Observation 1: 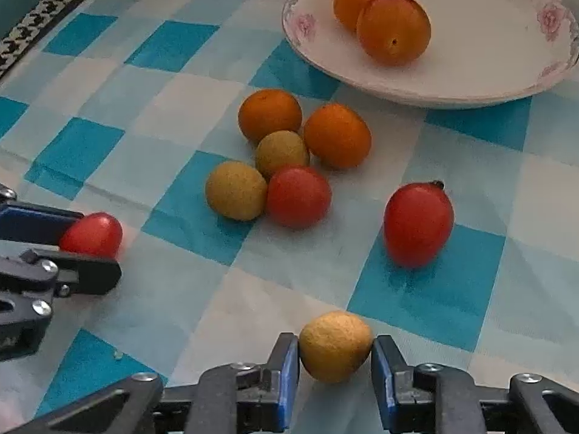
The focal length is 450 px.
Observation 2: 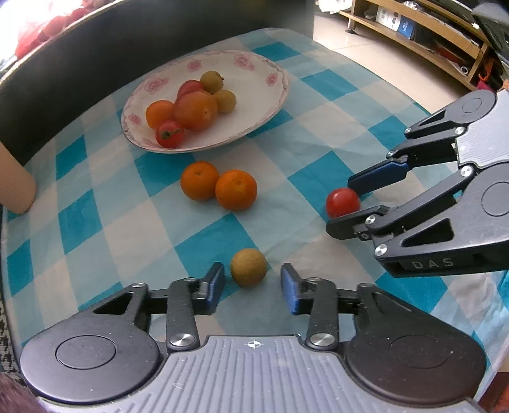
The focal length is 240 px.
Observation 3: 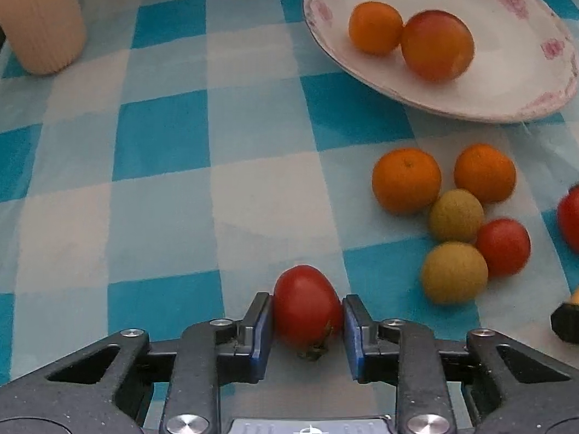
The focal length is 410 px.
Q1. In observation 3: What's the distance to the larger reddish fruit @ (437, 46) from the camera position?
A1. That's 20.6 cm.

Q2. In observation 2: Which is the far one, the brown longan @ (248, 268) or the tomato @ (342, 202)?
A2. The tomato is further.

